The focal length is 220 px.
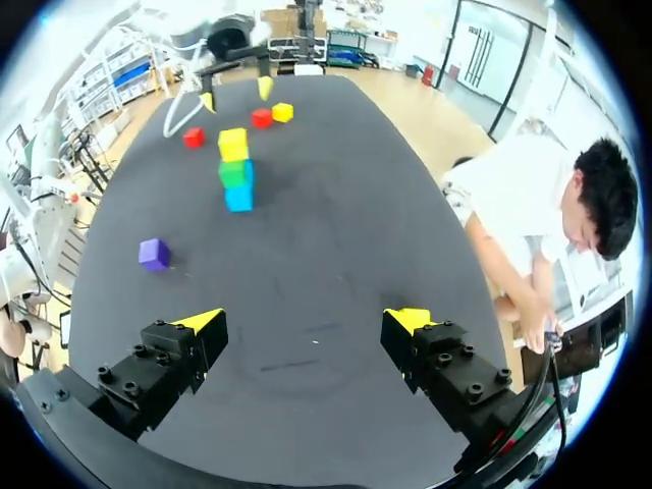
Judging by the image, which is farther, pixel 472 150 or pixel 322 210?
pixel 472 150

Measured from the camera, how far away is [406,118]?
1994 millimetres

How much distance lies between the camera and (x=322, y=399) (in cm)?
17.1

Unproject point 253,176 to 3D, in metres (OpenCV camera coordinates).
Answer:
(-0.090, -0.093, 0.313)

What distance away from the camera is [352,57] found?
9.367 ft

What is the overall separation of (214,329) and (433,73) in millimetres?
4993

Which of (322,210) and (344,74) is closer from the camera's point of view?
(322,210)

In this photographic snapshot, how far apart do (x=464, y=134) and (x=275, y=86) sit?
2675 mm

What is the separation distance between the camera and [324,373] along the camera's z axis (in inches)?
7.33

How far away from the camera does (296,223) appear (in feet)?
0.908

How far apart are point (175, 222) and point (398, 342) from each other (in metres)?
0.310

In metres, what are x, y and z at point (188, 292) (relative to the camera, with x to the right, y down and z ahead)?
(-0.146, 0.066, 0.220)

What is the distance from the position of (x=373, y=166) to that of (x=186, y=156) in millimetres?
349

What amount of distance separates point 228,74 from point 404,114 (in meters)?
2.893

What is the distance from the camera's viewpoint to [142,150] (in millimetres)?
367

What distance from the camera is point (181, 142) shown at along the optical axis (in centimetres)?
37.3

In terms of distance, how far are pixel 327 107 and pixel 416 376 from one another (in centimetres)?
53.8

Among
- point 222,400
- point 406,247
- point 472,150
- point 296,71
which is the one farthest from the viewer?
point 296,71

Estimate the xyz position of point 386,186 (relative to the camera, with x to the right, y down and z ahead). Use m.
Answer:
(0.117, -0.080, 0.320)

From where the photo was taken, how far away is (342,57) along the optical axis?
284.4 cm

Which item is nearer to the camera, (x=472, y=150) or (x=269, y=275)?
(x=269, y=275)

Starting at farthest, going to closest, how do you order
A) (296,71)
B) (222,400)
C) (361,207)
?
(296,71) → (361,207) → (222,400)

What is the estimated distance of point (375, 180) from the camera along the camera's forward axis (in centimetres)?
32.6
